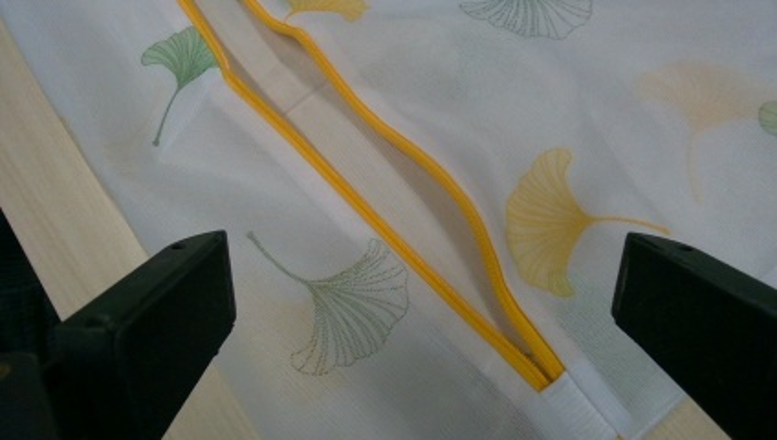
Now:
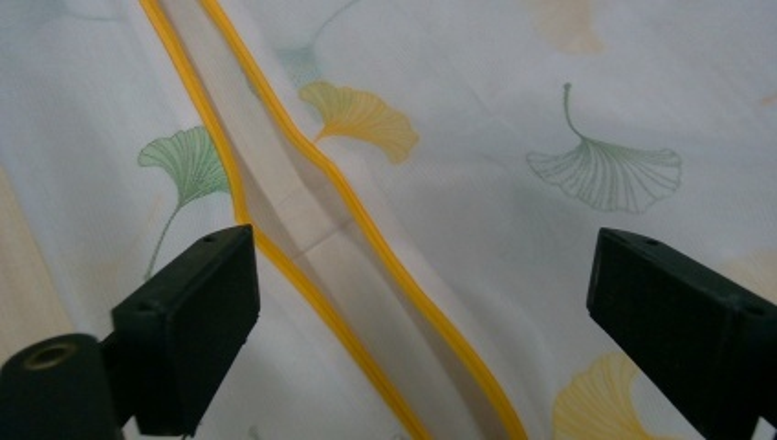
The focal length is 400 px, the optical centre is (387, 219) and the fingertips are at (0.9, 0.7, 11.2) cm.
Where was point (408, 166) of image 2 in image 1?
[362, 22]
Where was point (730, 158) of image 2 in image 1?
out of view
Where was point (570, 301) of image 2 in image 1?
[513, 121]
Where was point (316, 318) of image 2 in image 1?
[299, 160]
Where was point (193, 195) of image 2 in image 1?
[189, 78]
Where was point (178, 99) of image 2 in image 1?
[171, 9]
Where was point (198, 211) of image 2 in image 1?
[194, 89]
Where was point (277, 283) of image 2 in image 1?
[266, 132]
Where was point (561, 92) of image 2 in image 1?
out of view
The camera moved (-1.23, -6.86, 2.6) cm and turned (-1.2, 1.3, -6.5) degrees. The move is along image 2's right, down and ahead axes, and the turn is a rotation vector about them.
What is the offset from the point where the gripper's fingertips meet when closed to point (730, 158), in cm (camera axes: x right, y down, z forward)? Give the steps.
Match in image 1: out of view, so can't triangulate
Depth ~ 15.4 cm
Right of the camera = (x - centre x) * depth / focal length = (730 - 387) * 15.4 / 400 = 13.2 cm
Down from the camera = (y - centre y) * depth / focal length = (158 - 219) * 15.4 / 400 = -2.3 cm
From the fingertips = (right, down, depth) - fingertips = (13.2, -2.3, 15.4) - (0.9, 0.7, 11.2) = (12.3, -3.0, 4.2) cm
Between the fingers? no
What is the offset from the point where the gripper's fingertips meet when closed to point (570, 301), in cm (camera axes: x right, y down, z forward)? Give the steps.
Match in image 1: (513, 121)
Lens distortion: small
Without the rotation = (513, 121) rotated by (1.2, -1.3, 6.5) degrees = (514, 127)
Parallax in y = 127 - 301 = -174 px
Pixels from centre = 127 - 219 = -92 px
Depth = (focal length * move down - pixels from centre * move ahead) / parallax = (400 * (-6.86) - (-92) * 2.6) / (-174) = (-2744 - (-239.2)) / (-174) = -2504.8 / (-174) = 14.4 cm
Right of the camera = (x - centre x) * depth / focal length = (570 - 387) * 14.4 / 400 = 6.6 cm
Down from the camera = (y - centre y) * depth / focal length = (301 - 219) * 14.4 / 400 = 3.0 cm
From the fingertips = (right, down, depth) - fingertips = (6.6, 3.0, 14.4) - (0.9, 0.7, 11.2) = (5.7, 2.3, 3.2) cm
Between the fingers? no
